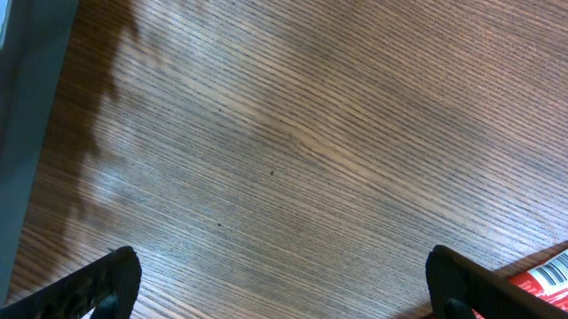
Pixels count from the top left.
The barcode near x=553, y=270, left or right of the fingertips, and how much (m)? Right: 0.148 m.
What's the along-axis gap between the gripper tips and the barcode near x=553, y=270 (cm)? 4.4 cm.
